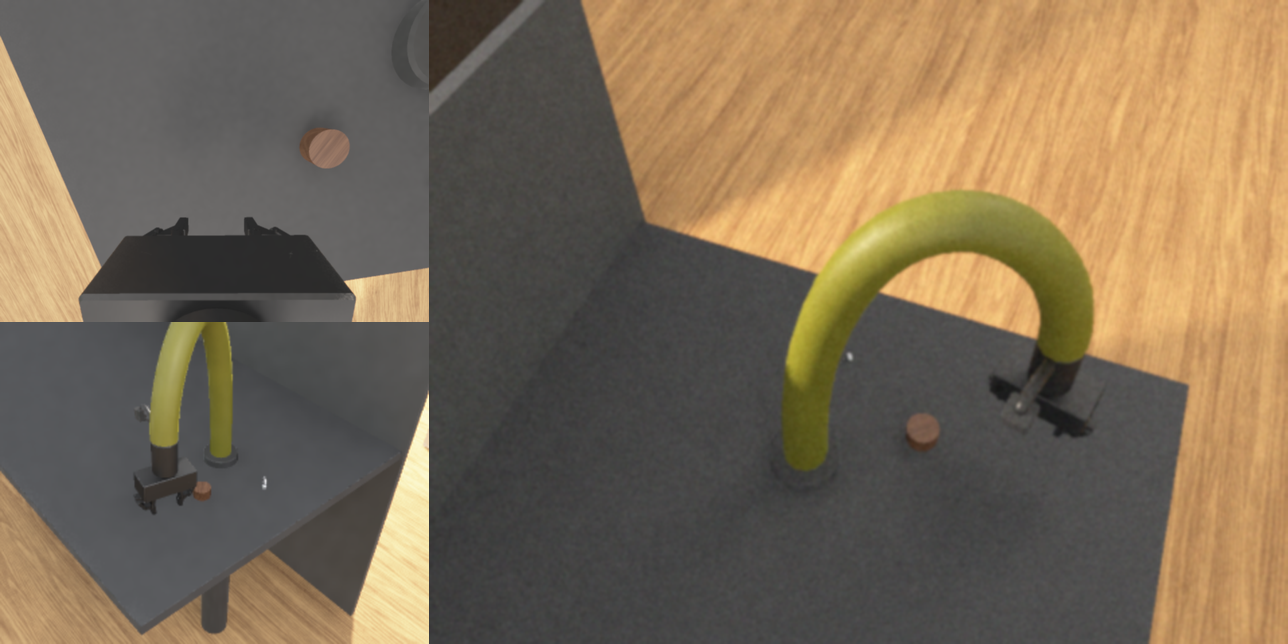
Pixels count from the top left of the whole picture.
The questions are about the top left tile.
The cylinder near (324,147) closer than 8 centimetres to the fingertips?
no
